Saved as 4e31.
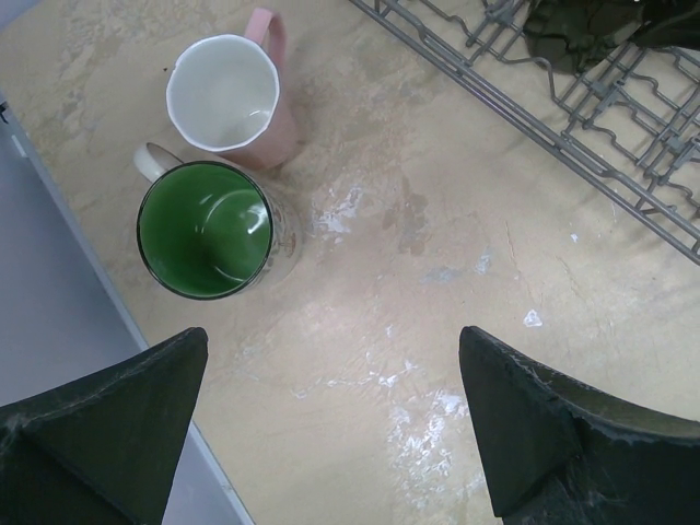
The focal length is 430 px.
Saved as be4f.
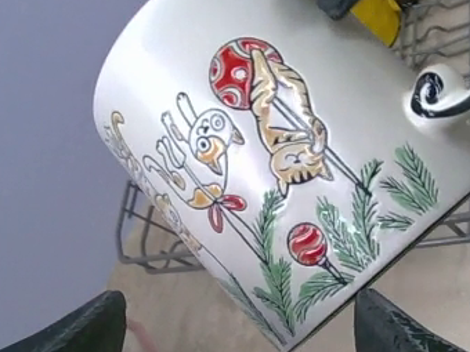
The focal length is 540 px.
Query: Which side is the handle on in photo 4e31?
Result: left
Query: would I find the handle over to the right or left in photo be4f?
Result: right
